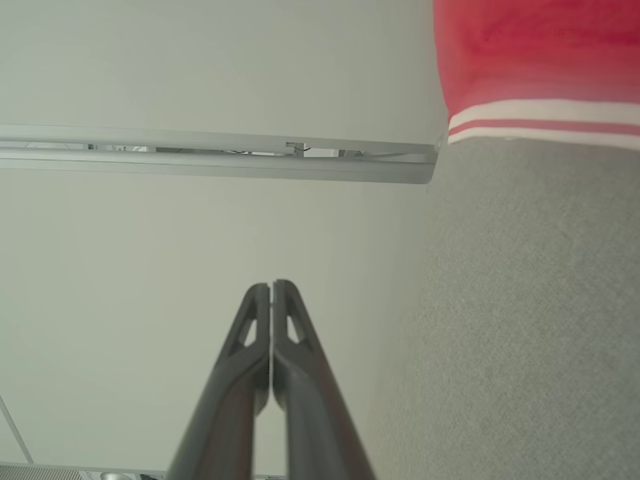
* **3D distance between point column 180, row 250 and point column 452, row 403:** 62 cm
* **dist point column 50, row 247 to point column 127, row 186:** 22 cm
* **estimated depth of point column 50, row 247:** 74 cm
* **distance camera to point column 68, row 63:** 61 cm
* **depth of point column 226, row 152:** 71 cm
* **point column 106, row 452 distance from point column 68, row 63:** 101 cm
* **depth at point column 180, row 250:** 78 cm
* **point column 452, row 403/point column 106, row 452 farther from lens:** point column 106, row 452
